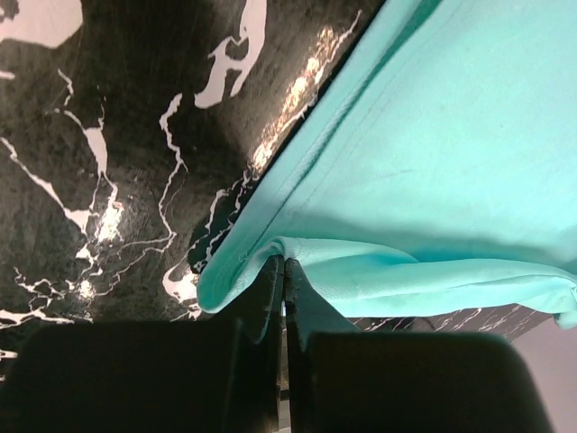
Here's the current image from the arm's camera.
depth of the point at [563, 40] 145 millimetres
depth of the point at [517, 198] 237 millimetres
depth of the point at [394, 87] 132 millimetres
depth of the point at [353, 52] 118 millimetres
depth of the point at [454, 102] 149 millimetres
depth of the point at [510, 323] 591 millimetres
